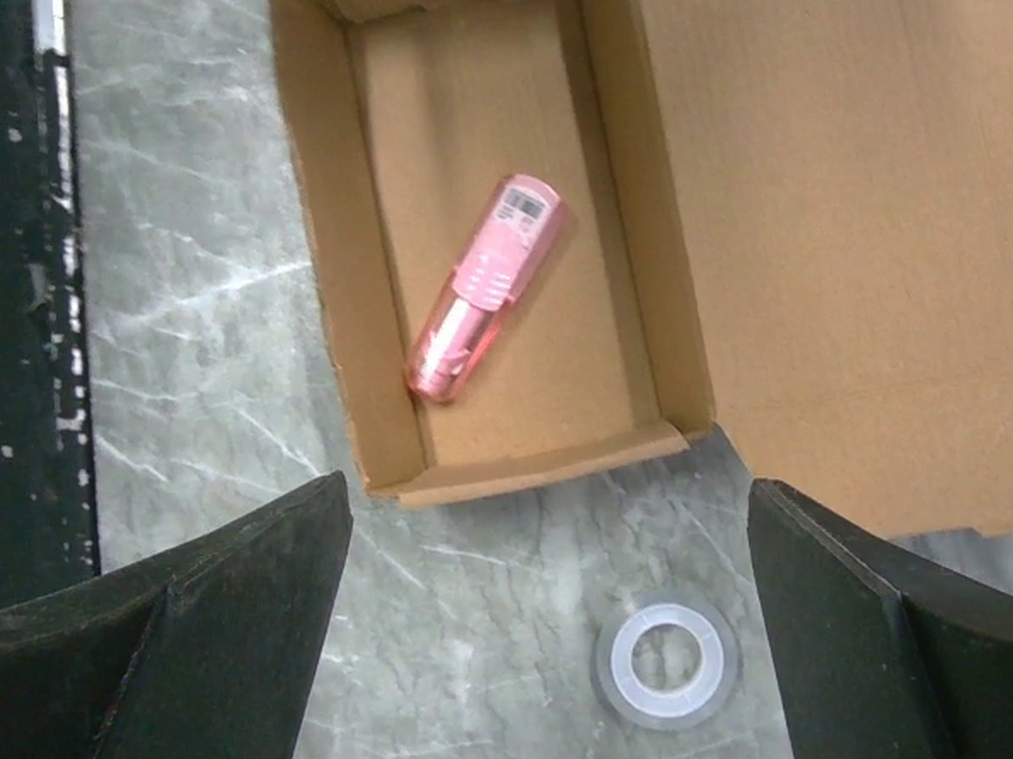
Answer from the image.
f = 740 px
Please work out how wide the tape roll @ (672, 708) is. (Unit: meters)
0.052 meters

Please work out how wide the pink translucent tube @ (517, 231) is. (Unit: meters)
0.023 meters

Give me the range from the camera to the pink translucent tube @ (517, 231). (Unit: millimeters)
257 millimeters

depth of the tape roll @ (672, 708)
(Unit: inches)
10.4 inches

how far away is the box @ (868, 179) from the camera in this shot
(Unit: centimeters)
21.5 centimeters

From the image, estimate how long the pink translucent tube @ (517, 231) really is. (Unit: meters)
0.085 meters

